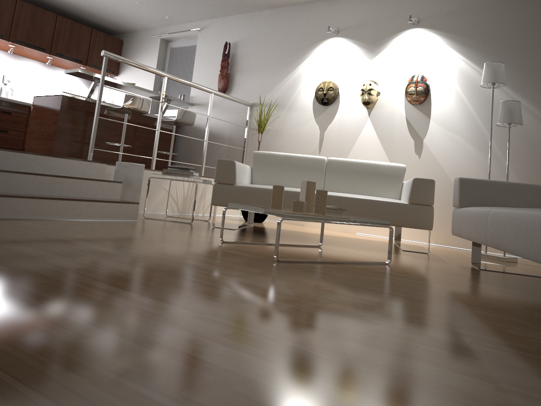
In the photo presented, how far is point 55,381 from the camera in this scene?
0.82m

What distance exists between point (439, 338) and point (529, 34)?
13.4 ft

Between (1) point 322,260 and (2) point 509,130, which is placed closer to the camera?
(1) point 322,260

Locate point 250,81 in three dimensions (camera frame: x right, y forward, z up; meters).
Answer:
(-0.27, 6.19, 1.63)

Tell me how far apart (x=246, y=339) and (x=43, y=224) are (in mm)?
2276

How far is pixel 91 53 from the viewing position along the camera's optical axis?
735 centimetres

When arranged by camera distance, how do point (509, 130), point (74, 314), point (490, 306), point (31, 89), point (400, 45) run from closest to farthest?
point (74, 314)
point (490, 306)
point (509, 130)
point (400, 45)
point (31, 89)

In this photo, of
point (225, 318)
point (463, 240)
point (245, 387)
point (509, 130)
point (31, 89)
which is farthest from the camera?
point (31, 89)

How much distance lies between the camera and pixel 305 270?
2.27 metres

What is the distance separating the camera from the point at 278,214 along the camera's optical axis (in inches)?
99.0

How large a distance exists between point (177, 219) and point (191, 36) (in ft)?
12.3

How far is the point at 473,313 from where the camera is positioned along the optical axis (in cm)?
172

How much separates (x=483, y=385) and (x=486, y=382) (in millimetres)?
26

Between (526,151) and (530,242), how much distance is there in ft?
9.50

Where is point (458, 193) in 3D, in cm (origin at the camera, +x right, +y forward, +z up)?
(124, 313, 6)

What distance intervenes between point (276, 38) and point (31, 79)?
4.09m

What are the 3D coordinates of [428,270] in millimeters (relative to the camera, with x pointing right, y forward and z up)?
(888, 2744, -375)

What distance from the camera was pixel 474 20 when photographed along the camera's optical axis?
15.0 ft

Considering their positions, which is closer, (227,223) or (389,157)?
(227,223)

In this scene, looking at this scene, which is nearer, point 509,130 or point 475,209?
point 475,209

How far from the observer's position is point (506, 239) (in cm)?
212

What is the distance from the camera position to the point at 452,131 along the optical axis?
4.70 m

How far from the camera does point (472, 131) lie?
4593 millimetres
